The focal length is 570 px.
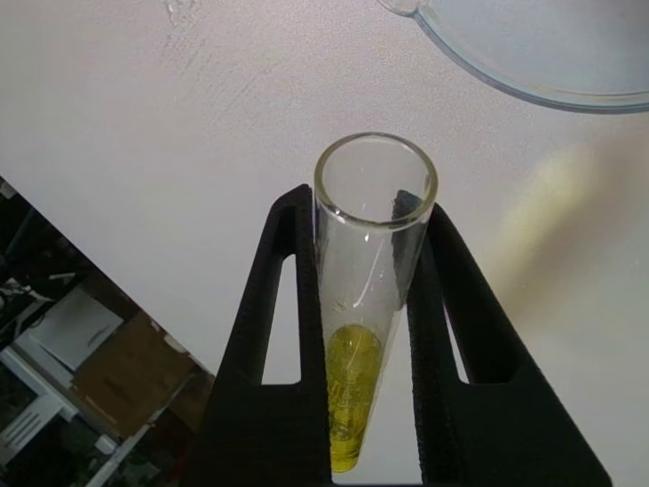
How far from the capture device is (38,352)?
2471 millimetres

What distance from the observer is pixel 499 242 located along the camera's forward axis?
216 mm

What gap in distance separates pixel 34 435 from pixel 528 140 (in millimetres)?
2784

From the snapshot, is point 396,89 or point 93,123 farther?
point 93,123

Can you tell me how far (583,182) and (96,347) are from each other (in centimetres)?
265.5

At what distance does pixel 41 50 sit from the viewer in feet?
0.983

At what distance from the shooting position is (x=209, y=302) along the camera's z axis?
387mm

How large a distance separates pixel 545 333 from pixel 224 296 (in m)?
0.205

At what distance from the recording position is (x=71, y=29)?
0.273 m

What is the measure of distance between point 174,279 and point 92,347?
237.4 cm

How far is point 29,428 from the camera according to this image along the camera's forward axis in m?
2.467

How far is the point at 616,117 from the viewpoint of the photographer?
16.4 cm

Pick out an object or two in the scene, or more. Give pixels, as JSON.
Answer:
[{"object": "yellow test tube", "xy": [360, 339]}]

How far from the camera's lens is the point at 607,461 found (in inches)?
10.50

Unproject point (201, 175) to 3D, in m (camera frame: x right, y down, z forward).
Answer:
(-0.064, -0.035, 0.295)

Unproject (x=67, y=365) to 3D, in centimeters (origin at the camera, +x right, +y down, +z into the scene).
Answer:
(-111.2, 52.7, 245.6)

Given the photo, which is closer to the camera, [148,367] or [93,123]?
[93,123]

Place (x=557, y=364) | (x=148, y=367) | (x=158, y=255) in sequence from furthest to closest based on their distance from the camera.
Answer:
(x=148, y=367), (x=158, y=255), (x=557, y=364)
